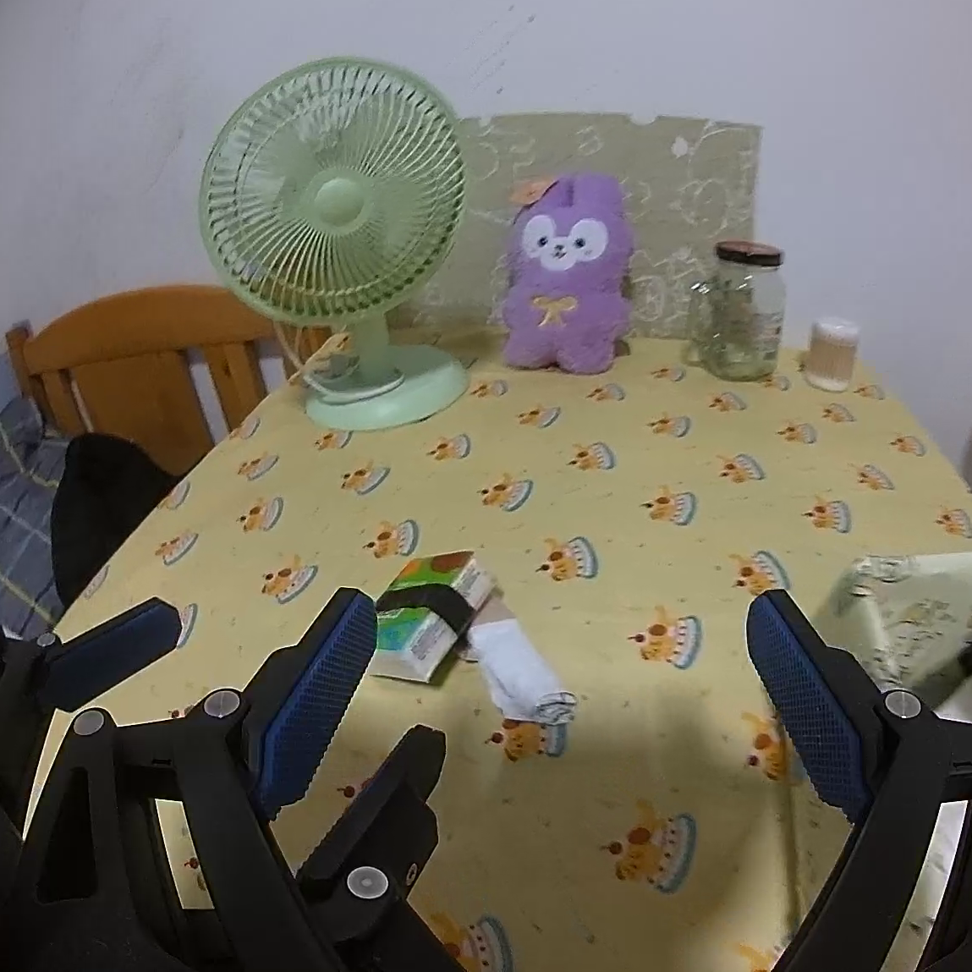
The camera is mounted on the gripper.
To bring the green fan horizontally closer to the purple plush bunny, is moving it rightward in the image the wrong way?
no
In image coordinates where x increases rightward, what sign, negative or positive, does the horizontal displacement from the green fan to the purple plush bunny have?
positive
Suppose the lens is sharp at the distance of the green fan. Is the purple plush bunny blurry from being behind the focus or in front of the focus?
behind the focus
